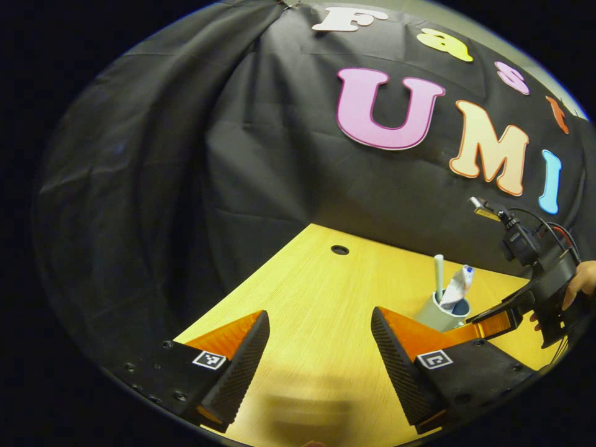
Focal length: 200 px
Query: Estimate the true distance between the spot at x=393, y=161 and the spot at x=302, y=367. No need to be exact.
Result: 59 cm
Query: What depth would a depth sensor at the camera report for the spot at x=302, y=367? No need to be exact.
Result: 20 cm
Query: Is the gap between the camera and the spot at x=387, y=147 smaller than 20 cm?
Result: no
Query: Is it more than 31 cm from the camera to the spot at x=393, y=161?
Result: yes
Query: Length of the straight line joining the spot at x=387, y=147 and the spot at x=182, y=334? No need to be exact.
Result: 67 cm
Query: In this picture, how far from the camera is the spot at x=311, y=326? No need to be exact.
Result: 28 cm
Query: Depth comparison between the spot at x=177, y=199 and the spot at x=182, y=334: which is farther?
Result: the spot at x=177, y=199
